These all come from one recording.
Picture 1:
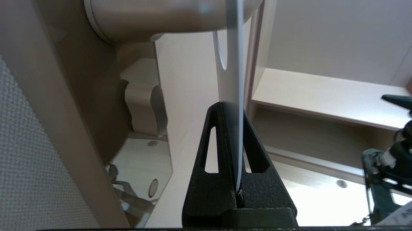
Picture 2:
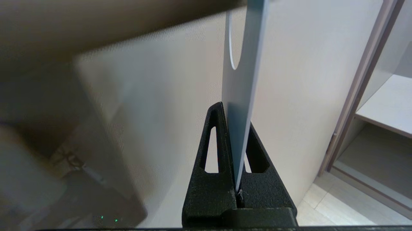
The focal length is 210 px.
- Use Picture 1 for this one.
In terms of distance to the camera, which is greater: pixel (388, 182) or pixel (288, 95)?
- pixel (288, 95)
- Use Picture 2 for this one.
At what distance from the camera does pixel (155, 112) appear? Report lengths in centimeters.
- 19.7 centimeters
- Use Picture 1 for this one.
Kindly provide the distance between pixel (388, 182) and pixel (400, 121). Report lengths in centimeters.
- 65.1 centimeters
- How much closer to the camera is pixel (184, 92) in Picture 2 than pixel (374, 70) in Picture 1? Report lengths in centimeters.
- 106.9 centimeters
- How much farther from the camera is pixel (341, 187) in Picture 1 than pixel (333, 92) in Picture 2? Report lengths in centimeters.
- 52.2 centimeters
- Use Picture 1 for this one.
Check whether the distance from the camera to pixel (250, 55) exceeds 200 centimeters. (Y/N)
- N
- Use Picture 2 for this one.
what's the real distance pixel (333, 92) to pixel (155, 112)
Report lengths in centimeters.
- 62.8 centimeters
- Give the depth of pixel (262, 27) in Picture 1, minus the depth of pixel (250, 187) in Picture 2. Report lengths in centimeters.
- 91.7 centimeters
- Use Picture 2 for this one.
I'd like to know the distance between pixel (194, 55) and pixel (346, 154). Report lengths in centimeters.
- 122.1 centimeters
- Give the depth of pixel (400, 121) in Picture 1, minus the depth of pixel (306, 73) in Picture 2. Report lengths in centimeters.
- 58.5 centimeters
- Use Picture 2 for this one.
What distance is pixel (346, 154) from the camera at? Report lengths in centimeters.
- 112.3 centimeters
